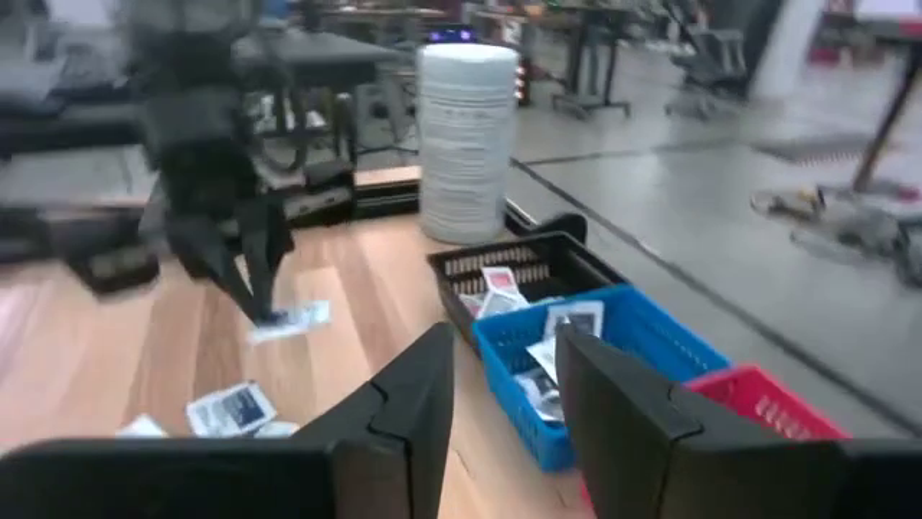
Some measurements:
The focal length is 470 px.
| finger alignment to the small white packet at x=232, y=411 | left 0.177 m, down 0.165 m |
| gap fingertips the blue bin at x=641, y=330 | 0.312 m |
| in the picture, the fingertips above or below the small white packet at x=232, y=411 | above |
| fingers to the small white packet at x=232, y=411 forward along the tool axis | 0.181 m |
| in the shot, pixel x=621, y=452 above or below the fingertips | below |
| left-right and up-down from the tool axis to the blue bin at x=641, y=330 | right 0.138 m, down 0.134 m |
